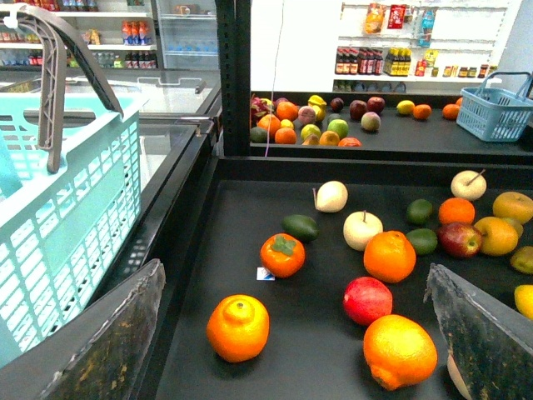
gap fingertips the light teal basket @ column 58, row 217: 0.27 metres
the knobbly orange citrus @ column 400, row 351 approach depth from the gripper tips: 0.21 metres
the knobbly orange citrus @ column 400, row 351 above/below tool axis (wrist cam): 0.32 metres down
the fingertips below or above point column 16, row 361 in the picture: above
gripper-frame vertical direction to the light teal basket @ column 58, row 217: down
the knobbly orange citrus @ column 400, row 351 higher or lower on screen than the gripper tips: lower
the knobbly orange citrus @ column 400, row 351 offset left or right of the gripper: 0.17 metres right
